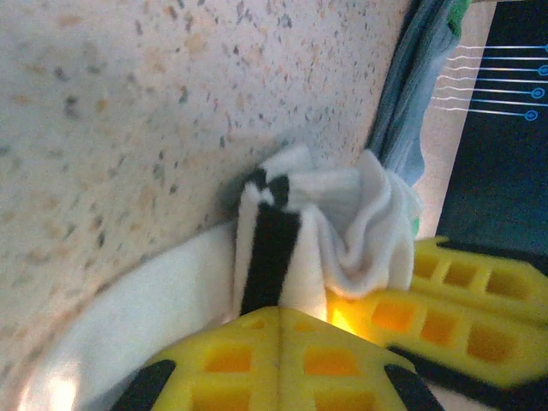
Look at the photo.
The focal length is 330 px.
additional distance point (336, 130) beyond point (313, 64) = 2.8cm
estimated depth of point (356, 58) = 14.4cm
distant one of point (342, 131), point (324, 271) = point (342, 131)
